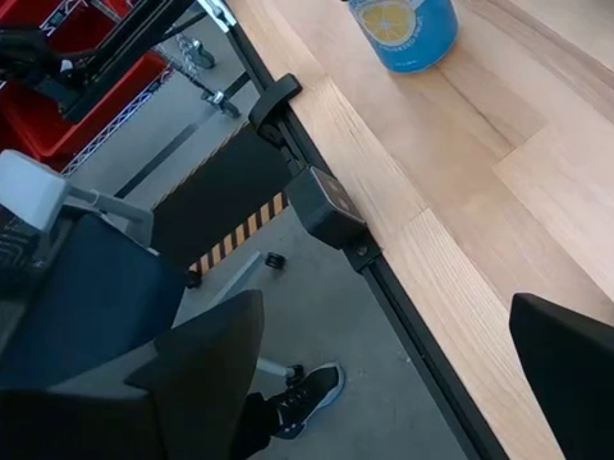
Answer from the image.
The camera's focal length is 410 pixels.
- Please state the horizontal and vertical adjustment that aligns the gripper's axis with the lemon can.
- 30 mm right, 89 mm up
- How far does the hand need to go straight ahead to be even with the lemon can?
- approximately 222 mm
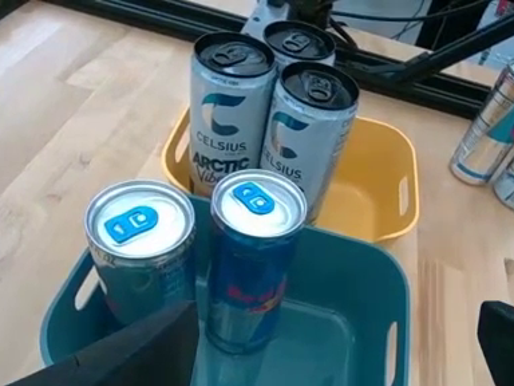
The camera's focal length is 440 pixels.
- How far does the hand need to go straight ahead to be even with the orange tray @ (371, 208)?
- approximately 332 mm
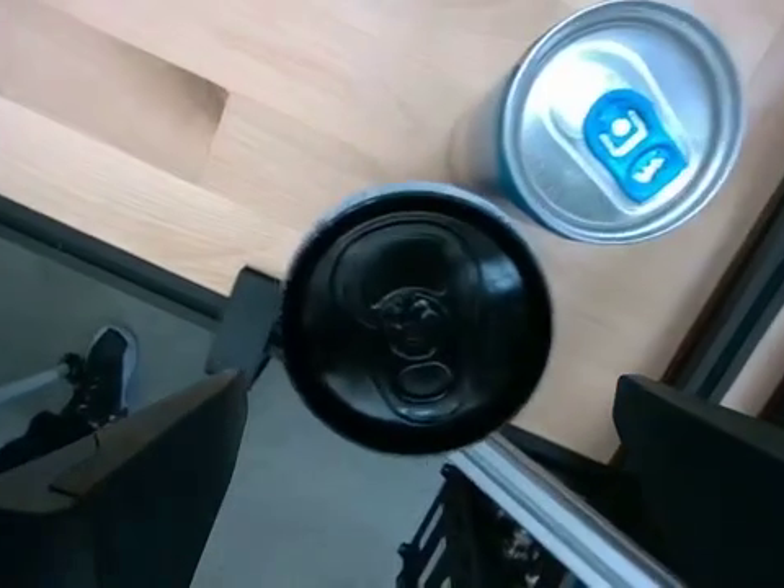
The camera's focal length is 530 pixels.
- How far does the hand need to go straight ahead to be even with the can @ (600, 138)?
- approximately 25 mm
